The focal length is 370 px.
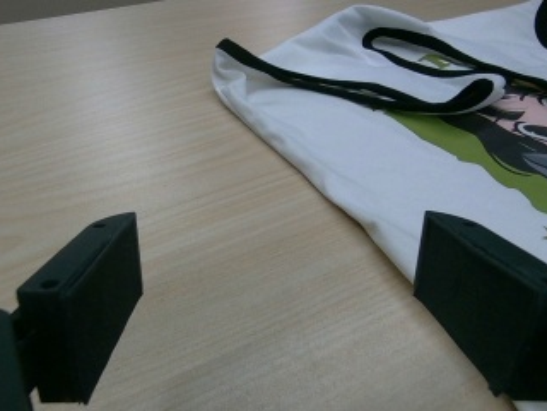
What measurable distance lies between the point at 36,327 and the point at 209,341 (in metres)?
0.075

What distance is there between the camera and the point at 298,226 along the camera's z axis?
0.171 metres

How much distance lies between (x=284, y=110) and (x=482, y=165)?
11.7 centimetres

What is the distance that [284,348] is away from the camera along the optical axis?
12.9cm

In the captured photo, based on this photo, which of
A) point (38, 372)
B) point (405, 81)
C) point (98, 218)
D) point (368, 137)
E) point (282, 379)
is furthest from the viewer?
point (405, 81)

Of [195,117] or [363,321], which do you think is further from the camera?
[195,117]

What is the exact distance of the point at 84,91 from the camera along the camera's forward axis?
266 millimetres

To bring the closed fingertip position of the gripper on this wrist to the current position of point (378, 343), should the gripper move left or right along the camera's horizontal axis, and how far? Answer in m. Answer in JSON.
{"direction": "right", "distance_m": 0.034}

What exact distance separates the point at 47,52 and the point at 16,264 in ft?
0.848

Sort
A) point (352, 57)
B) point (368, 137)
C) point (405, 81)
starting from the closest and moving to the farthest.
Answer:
point (368, 137) → point (405, 81) → point (352, 57)

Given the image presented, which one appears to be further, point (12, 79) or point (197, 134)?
point (12, 79)

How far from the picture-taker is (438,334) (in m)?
0.134

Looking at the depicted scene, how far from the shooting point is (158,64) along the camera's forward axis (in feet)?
0.988

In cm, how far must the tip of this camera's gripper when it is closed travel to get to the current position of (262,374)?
5.0

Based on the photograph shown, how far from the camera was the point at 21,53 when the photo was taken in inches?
12.60

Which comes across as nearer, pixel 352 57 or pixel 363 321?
pixel 363 321

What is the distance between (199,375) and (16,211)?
0.411 feet

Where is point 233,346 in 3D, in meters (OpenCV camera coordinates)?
(-0.014, 0.049, 0.128)

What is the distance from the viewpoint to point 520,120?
237 millimetres

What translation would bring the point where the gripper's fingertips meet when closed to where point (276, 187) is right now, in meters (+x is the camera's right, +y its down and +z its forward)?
(-0.002, -0.016, 0.077)

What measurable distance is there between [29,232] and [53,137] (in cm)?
8.2

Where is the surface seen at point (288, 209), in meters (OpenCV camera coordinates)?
(0.007, 0.002, 0.179)

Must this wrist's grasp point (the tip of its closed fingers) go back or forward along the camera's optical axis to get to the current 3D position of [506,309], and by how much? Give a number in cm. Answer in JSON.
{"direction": "back", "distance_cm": 3.9}

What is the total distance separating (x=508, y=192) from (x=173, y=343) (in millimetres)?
169

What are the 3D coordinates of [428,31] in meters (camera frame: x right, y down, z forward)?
(0.127, -0.144, 0.314)

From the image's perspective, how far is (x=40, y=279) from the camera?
6.4 cm

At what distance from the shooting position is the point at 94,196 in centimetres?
18.1
